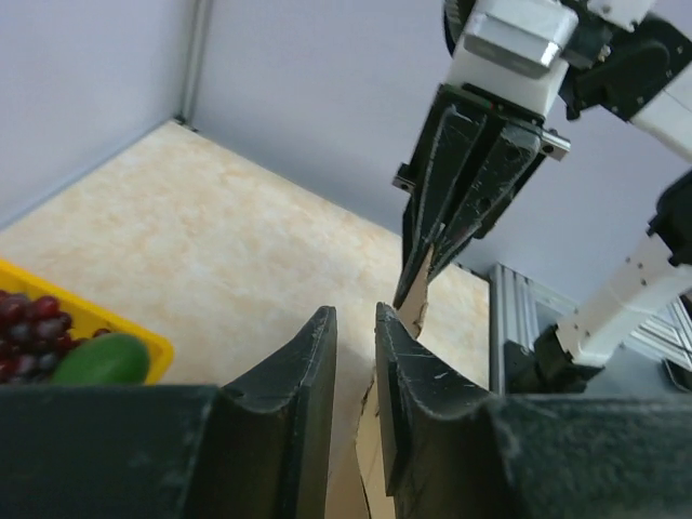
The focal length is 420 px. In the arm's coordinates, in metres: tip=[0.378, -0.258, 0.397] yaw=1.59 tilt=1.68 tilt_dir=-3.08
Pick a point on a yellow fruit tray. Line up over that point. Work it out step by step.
Yellow fruit tray: at (90, 318)
Spot straight below the gripper: below the image
Gap right in the image: about -0.184 m
Gap up in the image: about 0.181 m
Image right, in the arm's axes = (cos(yaw), sin(yaw)) = (cos(1.59), sin(1.59)) = (-0.019, 1.000)
Image up, in the arm's axes = (-sin(yaw), cos(yaw)) = (-1.000, -0.019)
Move = gap right * image right + gap up * image up = -0.184 * (-0.019, 1.000) + 0.181 * (-1.000, -0.019) = (-0.178, -0.187) m
Target = tip + move = (0.378, -0.258) + (-0.178, -0.187) = (0.200, -0.445) m
Length of the move = sqrt((-0.178)^2 + (-0.187)^2) = 0.258 m
Lined up before the move (within 0.02 m)? 0.258 >= 0.02, so no
